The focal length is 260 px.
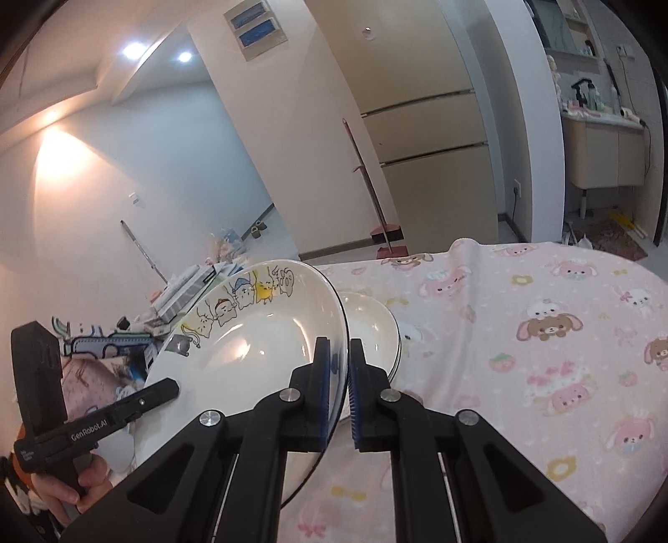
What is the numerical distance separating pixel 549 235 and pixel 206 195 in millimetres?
3289

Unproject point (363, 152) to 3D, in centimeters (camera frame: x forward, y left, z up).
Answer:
(128.4, -16.8, 69.3)

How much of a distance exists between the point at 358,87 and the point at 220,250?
2.413 m

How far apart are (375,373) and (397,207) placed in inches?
46.99

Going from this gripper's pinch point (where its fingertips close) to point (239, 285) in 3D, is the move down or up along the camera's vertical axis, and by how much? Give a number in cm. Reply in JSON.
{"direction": "up", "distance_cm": 3.1}

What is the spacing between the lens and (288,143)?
154.1 centimetres

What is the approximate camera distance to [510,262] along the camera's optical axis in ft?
1.078

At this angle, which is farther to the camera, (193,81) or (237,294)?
(193,81)

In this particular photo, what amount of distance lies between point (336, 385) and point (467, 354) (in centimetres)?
21.4

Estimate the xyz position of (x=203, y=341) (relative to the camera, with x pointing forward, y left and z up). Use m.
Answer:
(0.208, 0.117, -0.056)

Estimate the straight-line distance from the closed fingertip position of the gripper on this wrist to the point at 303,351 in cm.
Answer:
3.6

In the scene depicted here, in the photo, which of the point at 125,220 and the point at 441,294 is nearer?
the point at 441,294

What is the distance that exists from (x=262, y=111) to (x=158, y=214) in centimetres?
151.8

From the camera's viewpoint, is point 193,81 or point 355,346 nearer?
point 355,346

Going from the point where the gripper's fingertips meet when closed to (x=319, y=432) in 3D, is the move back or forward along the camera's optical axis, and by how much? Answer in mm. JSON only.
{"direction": "back", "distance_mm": 61}

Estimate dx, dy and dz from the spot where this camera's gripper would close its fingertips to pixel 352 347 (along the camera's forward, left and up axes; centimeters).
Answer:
(-1.7, -0.8, 0.6)

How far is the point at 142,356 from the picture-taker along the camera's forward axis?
1.493ft

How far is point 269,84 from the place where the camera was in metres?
1.283

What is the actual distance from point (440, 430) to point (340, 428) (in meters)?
0.214

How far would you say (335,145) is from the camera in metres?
1.477

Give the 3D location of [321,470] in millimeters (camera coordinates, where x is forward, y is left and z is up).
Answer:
(210, 11, -196)

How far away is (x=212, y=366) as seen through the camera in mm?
194

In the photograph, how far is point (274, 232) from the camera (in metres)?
3.050

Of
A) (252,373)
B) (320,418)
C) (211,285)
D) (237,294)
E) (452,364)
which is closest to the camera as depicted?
(320,418)

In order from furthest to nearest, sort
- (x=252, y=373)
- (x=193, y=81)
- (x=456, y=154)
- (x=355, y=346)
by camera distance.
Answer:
(x=193, y=81)
(x=456, y=154)
(x=252, y=373)
(x=355, y=346)

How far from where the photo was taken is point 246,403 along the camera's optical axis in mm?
153

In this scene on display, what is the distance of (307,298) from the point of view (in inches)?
6.78
